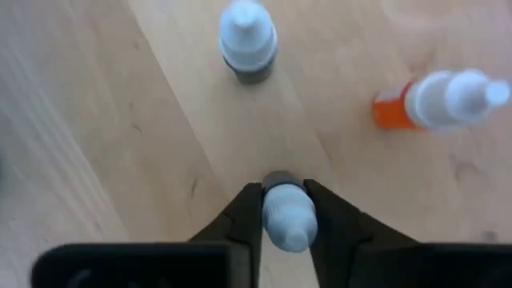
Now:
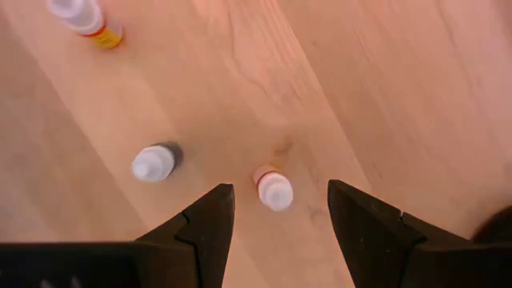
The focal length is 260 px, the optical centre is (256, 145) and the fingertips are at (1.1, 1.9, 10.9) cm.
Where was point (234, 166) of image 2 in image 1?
[348, 81]
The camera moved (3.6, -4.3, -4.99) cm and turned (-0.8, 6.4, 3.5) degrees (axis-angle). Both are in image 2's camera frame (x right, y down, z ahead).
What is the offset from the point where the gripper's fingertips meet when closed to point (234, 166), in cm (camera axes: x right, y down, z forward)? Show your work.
Match in image 1: (348, 81)
Lens distortion: small
With the camera's turn undone = (348, 81) rotated by (0.8, -6.4, -3.5) degrees = (313, 75)
Shift in y = 75 - 166 = -91 px
Pixels from centre = 75 - 145 = -70 px
Depth = (focal length * move down - pixels from centre * move ahead) / shift = (260 * (-4.3) - (-70) * (-4.99)) / (-91) = (-1118 - 349.3) / (-91) = -1467.3 / (-91) = 16.1 cm
Right of the camera = (x - centre x) * depth / focal length = (234 - 256) * 16.1 / 260 = -1.4 cm
Down from the camera = (y - centre y) * depth / focal length = (166 - 145) * 16.1 / 260 = 1.3 cm
From the fingertips = (right, down, depth) - fingertips = (-1.4, 1.3, 16.1) - (1.1, 1.9, 10.9) = (-2.5, -0.6, 5.2) cm
Between the fingers? no
